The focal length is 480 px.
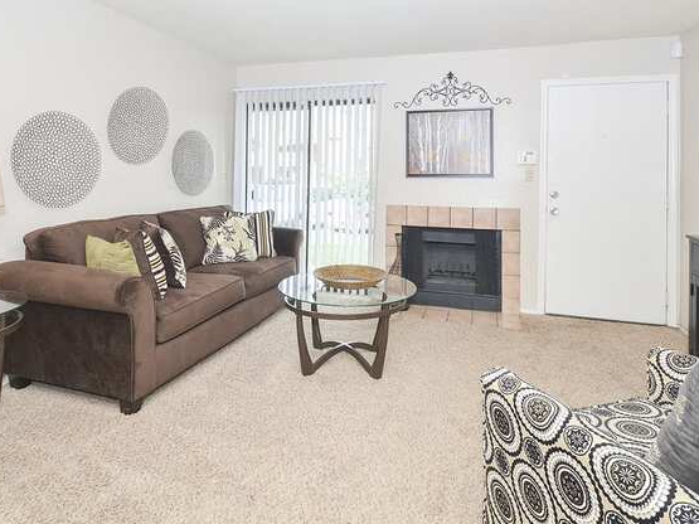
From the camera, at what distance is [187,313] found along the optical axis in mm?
2667

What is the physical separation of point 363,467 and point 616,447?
1.24 meters

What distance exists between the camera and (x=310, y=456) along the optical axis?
6.48 feet

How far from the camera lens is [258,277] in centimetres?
358

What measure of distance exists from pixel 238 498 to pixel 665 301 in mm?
3768

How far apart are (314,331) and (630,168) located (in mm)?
2920

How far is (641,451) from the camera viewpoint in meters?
1.13

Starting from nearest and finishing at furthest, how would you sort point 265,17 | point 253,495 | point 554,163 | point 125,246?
point 253,495, point 125,246, point 265,17, point 554,163

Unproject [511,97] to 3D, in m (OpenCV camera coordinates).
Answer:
(1.43, -1.44, 4.16)

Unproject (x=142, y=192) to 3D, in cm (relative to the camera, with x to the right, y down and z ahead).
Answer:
(-161, -55, 374)

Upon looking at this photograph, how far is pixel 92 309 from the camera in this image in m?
2.28

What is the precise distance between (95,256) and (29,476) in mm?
1242

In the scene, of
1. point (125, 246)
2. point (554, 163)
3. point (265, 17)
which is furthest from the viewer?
point (554, 163)

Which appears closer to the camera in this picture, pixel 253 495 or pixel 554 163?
pixel 253 495

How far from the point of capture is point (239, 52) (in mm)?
4379

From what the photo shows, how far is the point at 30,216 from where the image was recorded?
2.84 metres

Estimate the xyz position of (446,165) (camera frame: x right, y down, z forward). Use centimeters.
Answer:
(89, -89, 436)

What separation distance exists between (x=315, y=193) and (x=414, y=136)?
3.63 feet

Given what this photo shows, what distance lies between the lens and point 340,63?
459cm

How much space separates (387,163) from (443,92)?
81cm

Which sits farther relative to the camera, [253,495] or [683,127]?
[683,127]

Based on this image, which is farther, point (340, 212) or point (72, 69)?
point (340, 212)

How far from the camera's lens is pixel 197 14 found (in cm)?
340
